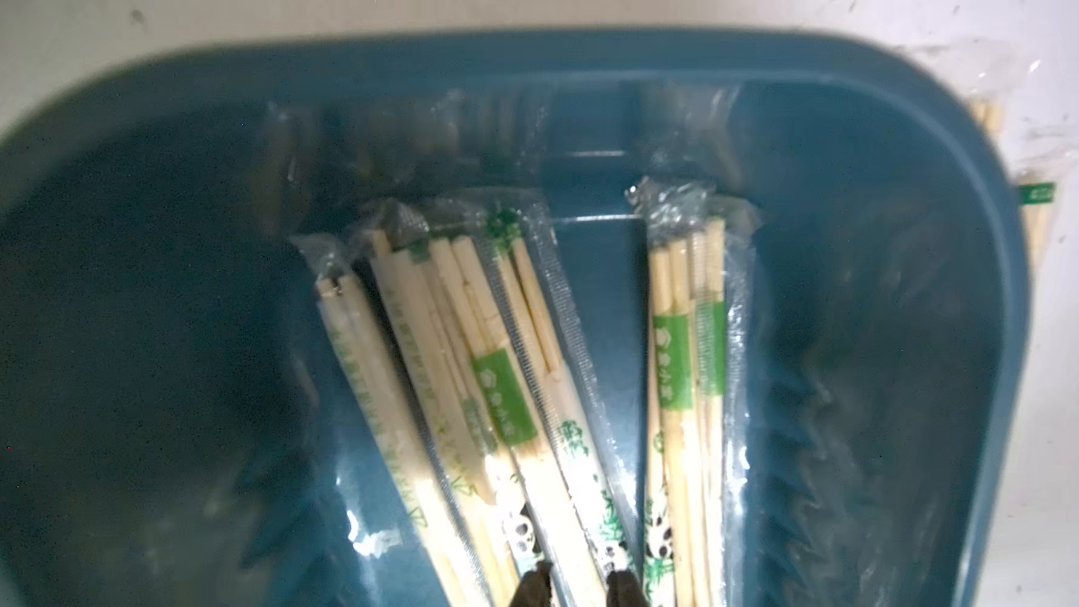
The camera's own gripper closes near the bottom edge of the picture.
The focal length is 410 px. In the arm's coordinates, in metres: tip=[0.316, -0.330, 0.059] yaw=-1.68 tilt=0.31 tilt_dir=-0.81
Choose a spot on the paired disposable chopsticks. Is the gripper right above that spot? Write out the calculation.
Paired disposable chopsticks: at (534, 477)
Where the gripper would land: (557, 502)
Offset right in the image ≈ -0.008 m
Offset up in the image ≈ 0.008 m
Image right, in the arm's axes = (cos(yaw), sin(yaw)) = (cos(-1.68), sin(-1.68)) = (-0.109, -0.994)
Image up, in the arm's axes = (-sin(yaw), cos(yaw)) = (0.994, -0.109)
Move = offset right × image right + offset up × image up = -0.008 × (-0.109, -0.994) + 0.008 × (0.994, -0.109) = (0.009, 0.007) m
New position = tip + move = (0.316, -0.330) + (0.009, 0.007) = (0.325, -0.323) m
Distance to move = √(0.009² + 0.007²) = 0.011 m
Lined up (within 0.02 m)? 0.011 < 0.02, so yes
